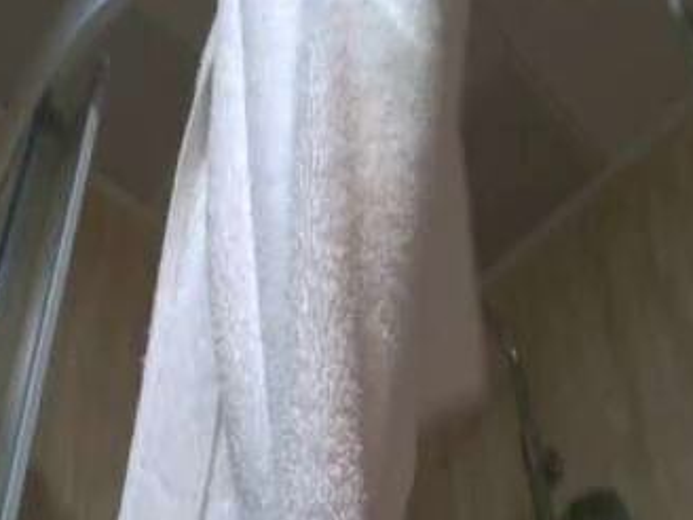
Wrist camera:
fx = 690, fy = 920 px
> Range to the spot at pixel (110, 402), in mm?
Somewhere near 1013 mm.
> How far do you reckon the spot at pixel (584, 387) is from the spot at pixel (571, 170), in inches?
About 10.8 in, straight-line.
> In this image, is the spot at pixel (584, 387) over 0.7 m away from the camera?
Yes.
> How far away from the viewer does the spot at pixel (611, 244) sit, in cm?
I'd estimate 116.3 cm.
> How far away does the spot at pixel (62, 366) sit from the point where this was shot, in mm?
984 mm or so.
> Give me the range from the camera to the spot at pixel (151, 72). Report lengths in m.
Somewhere near 1.039 m.
